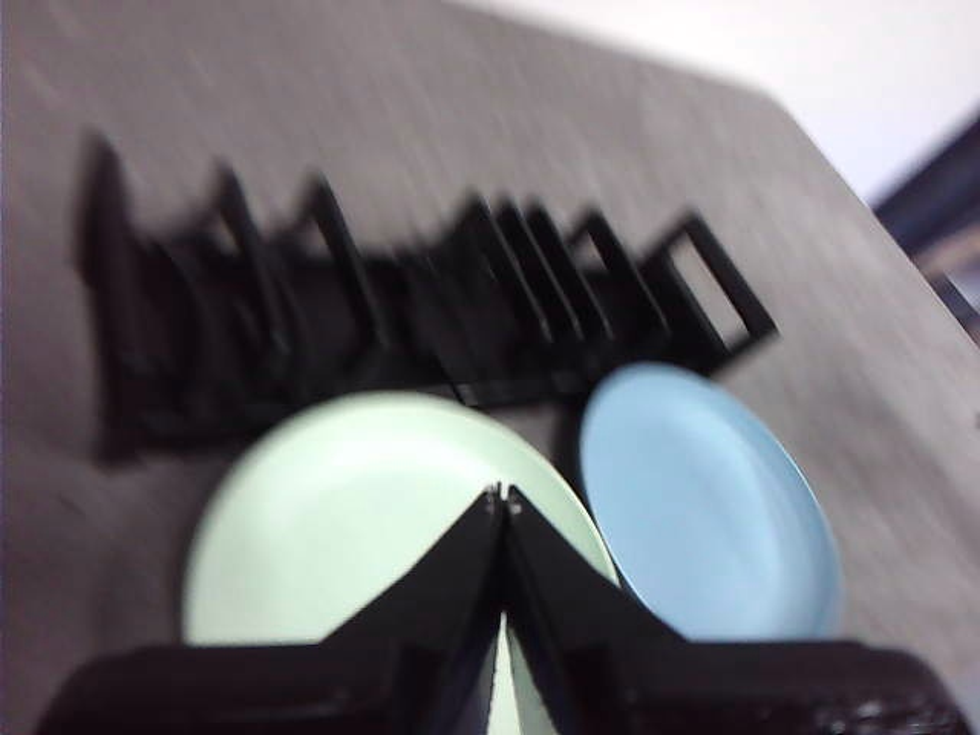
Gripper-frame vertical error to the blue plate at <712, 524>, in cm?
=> down: 18.0 cm
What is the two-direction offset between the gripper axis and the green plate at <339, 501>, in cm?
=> left: 7.8 cm, down: 10.3 cm
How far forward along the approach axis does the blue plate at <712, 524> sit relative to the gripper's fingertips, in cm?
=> 28.0 cm
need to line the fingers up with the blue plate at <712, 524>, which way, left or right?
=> right
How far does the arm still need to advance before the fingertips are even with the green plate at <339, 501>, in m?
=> 0.181 m
